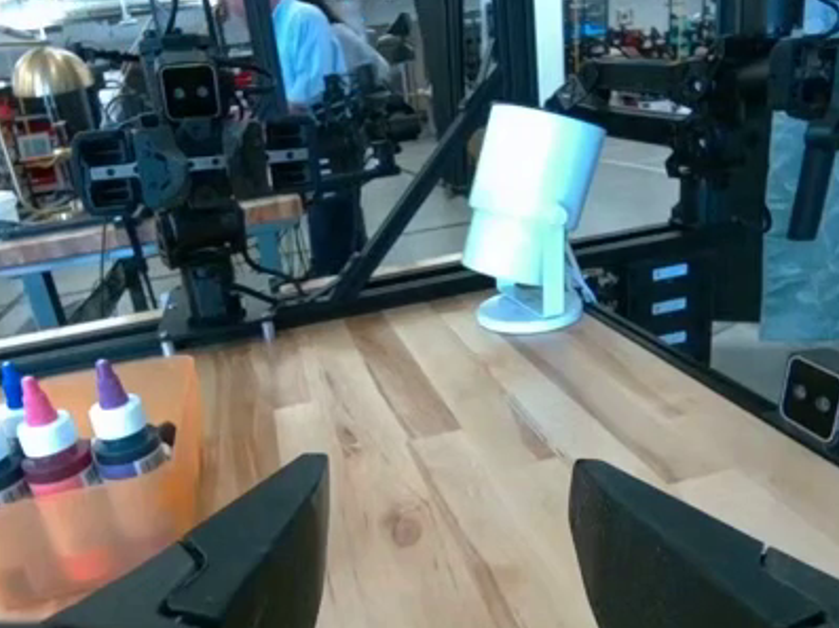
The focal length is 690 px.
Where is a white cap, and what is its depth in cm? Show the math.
Location: (115, 421)
Opposite edges: (91, 426), (142, 411)
Apparent span = sqrt((142 - 91)**2 + (426 - 411)**2) = 53 px
Real span ~ 2.7 cm
Distance = focal length * real span / apparent span = 690 * 2.7 / 53 = 35.2 cm
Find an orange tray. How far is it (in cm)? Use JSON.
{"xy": [45, 546], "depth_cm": 36.0}
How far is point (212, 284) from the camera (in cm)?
72.8
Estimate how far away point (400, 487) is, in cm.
43.4
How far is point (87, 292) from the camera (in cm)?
219.9
